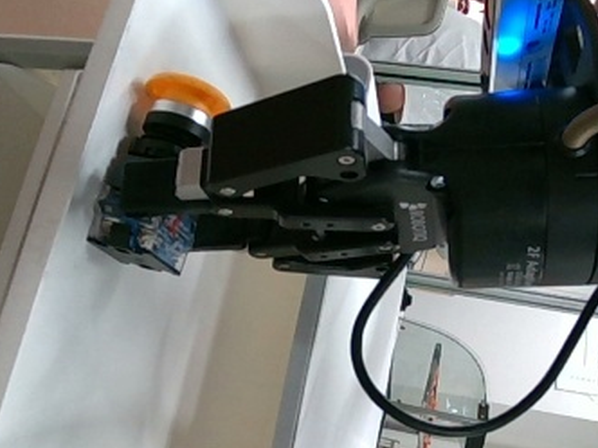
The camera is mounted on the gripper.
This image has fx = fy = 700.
How much distance separates the camera from the surface at (x=126, y=40)? No need to be exact. 28 cm.
Please compute the straight-line distance between the surface at (x=206, y=328) and the surface at (x=251, y=252). No need to be exact. 12 cm.
Could you tell me how far apart the surface at (x=159, y=429) and the surface at (x=564, y=74) really are? No need to be exact. 26 cm.
Who is nearer to the camera, the surface at (x=206, y=328) or the surface at (x=564, y=74)? The surface at (x=564, y=74).
Is the surface at (x=489, y=144) nearer to the camera than the surface at (x=251, y=252), or the other way round? The surface at (x=489, y=144).
Looking at this photo, what's the depth of the surface at (x=395, y=274)? No need to be exact. 28 cm.
Give the depth of the surface at (x=159, y=429) relative to the camera. No need to be exact. 36 cm.
The surface at (x=126, y=40) to the surface at (x=395, y=274), how far? No need to be exact. 14 cm.
